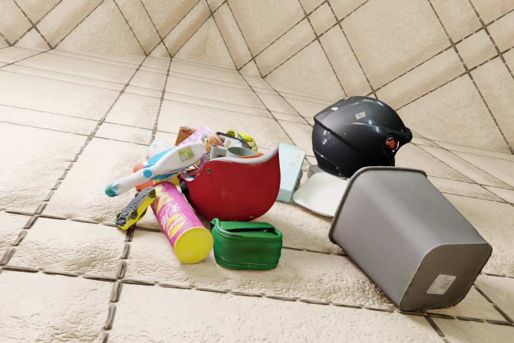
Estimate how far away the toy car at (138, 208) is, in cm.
87.9
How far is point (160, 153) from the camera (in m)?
1.128
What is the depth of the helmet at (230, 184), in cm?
96.3
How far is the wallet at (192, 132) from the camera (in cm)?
128.2
